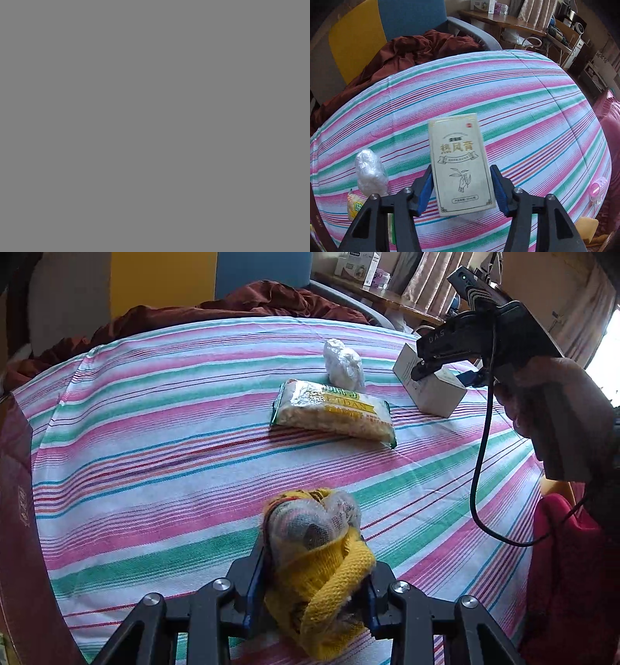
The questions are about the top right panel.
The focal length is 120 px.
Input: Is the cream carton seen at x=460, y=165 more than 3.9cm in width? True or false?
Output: true
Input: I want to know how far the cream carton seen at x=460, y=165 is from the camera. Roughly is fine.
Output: Around 10cm.
